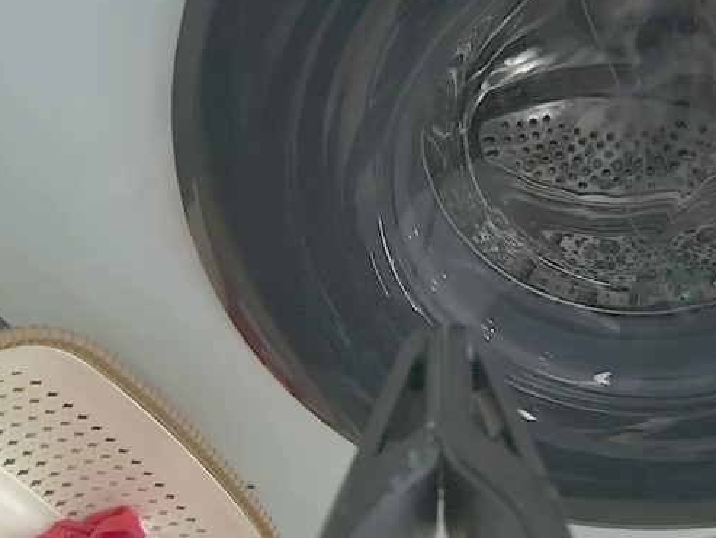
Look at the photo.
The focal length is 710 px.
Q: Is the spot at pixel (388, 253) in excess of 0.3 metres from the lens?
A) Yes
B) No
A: A
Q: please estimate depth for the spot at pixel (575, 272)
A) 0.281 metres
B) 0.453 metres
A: B
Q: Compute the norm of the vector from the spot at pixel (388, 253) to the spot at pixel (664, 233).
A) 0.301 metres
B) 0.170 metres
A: B
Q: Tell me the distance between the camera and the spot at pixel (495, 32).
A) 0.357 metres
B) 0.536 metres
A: A
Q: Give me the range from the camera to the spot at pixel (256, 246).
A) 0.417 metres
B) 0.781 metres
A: A
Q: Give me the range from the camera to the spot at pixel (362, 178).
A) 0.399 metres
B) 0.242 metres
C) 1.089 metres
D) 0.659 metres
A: A
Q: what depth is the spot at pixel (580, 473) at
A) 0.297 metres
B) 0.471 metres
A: B
